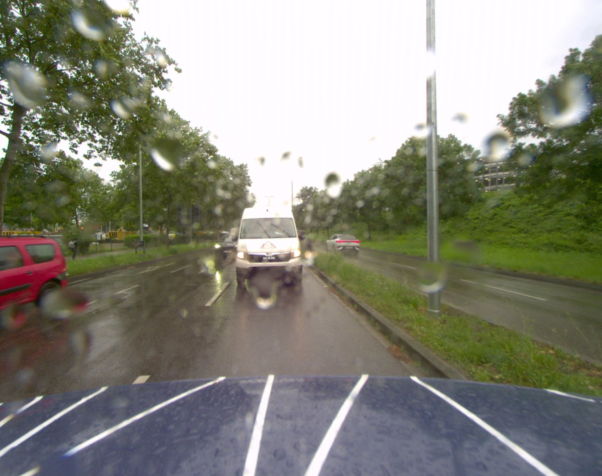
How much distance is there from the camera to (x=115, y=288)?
8579 millimetres

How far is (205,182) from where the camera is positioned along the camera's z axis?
21289mm

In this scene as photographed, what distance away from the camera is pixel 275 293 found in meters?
7.69

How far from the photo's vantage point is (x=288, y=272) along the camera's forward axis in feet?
25.3

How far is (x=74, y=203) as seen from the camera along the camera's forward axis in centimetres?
1314

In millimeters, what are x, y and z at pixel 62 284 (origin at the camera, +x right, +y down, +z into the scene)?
(-5677, 1105, 5995)

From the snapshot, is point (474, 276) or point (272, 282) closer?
point (272, 282)

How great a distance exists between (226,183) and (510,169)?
37159 millimetres

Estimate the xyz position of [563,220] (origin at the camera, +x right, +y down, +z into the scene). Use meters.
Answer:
(17.93, -1.25, 21.39)

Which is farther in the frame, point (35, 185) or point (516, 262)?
point (516, 262)

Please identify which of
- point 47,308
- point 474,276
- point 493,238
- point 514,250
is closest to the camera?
point 47,308

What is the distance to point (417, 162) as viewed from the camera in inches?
938

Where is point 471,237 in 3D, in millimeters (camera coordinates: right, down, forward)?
(14471, -25, 25922)

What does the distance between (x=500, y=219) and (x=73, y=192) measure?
107 feet

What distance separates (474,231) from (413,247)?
778 cm

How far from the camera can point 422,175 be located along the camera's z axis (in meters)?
23.1

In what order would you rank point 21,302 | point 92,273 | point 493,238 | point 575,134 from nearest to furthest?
point 21,302 < point 575,134 < point 92,273 < point 493,238

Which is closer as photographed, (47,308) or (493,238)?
(47,308)

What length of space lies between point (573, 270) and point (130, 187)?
84.7ft

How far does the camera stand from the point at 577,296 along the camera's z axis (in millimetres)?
10075

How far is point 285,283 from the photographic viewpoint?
7725mm

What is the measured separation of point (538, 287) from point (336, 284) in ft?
28.4

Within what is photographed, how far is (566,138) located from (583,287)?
4697 millimetres
